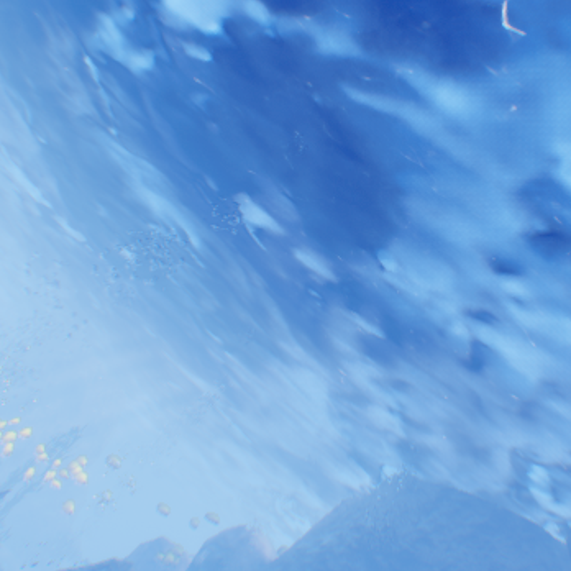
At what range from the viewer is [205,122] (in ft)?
43.1

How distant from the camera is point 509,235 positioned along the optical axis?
29.8 ft

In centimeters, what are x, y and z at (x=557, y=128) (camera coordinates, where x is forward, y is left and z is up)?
(700, -400, 229)

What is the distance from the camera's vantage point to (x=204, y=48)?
11.1 m

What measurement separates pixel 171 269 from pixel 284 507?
2626 centimetres

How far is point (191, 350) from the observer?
29.0m

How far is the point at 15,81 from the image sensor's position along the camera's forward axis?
19.5m

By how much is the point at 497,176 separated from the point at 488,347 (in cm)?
493

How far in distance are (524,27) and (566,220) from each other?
10.9 feet

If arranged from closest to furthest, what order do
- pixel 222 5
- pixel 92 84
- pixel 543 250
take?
1. pixel 543 250
2. pixel 222 5
3. pixel 92 84

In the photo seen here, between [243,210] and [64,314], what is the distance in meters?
36.0

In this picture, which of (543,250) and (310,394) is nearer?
(543,250)

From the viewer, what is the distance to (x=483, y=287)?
10.6 meters

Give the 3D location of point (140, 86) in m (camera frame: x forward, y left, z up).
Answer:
(14.03, 3.82, 5.37)

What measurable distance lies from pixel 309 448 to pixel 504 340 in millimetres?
17547

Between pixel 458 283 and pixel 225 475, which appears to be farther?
pixel 225 475

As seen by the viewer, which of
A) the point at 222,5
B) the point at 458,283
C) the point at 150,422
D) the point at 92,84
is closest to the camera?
the point at 222,5

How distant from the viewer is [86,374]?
5037 cm

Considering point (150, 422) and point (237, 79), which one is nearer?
point (237, 79)

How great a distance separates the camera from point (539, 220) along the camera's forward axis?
841 centimetres

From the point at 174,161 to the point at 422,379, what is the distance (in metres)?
9.55

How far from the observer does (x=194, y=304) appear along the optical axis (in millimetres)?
23567

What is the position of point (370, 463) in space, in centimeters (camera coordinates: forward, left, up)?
(2289, -366, -719)
